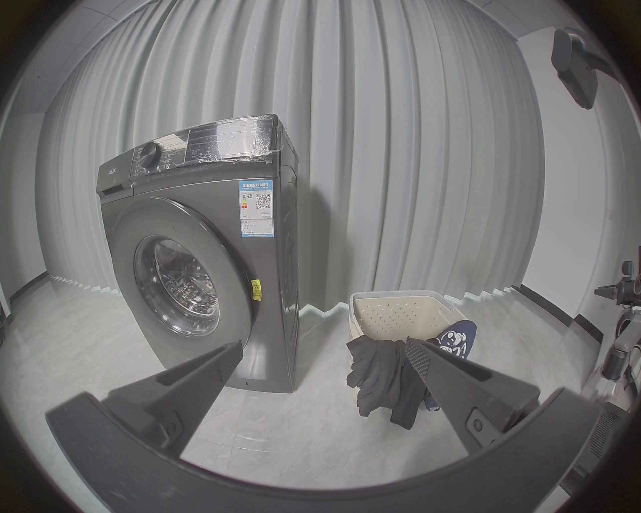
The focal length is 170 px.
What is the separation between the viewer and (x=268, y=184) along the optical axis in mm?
297

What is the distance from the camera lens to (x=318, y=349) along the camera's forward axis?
30.16 inches

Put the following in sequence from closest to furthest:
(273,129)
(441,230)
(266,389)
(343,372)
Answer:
(273,129), (266,389), (343,372), (441,230)

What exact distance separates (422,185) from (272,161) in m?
0.907

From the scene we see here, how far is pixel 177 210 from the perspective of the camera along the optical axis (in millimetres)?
265

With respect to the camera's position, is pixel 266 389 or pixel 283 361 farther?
pixel 266 389

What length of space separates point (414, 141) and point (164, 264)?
116.4 centimetres

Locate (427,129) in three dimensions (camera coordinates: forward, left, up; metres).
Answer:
(0.739, -0.599, 0.711)

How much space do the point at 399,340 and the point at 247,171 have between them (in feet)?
1.707

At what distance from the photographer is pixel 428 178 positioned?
82.7cm

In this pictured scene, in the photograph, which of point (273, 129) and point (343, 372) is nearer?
point (273, 129)

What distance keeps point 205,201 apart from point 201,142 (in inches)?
4.62

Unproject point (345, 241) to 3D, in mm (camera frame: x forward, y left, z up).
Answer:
(960, -141, 83)

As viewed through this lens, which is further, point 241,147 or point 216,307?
point 216,307

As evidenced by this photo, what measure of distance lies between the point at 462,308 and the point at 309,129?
1508 mm

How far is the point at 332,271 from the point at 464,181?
3.142ft

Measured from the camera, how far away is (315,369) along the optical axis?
658 mm

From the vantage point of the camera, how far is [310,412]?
1.563ft

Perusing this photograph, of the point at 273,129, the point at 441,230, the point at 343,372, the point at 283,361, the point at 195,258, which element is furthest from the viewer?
the point at 441,230

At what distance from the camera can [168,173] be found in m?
0.268

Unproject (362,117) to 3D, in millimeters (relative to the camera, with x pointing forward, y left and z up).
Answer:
(720, -216, 701)

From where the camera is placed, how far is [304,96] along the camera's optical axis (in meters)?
0.649

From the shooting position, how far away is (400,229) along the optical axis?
34.95 inches
